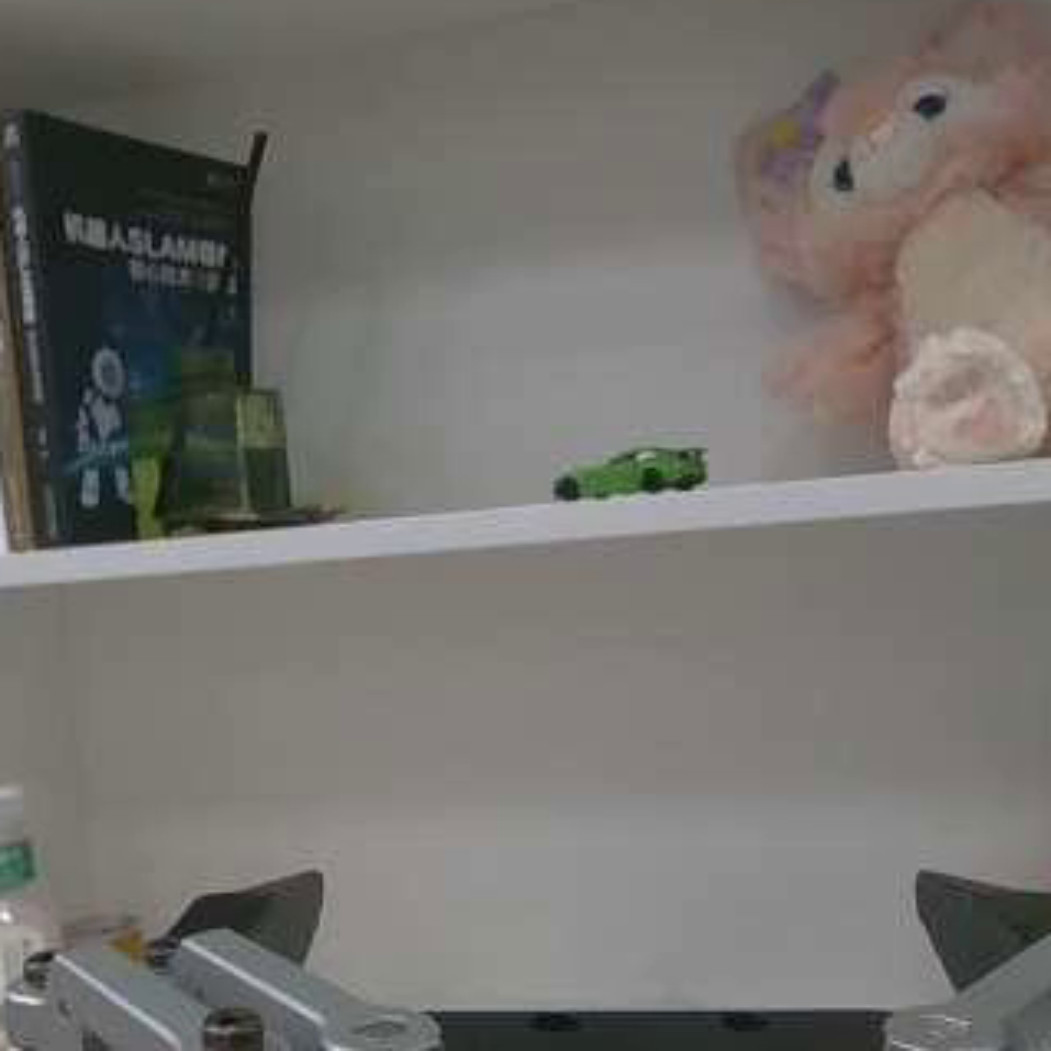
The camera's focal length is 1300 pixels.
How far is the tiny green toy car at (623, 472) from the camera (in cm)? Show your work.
True size ≈ 7.9 cm
Edge pixels: (557, 478), (704, 466)
Size in the image = √((704 − 557)² + (478 − 466)²) = 147 px
Distance from the camera = focal length × true size ÷ size in the image = 1300 × 7.9 ÷ 147 = 69.9 cm
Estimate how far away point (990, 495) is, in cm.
56.2
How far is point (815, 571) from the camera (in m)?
0.822
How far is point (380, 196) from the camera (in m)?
0.888
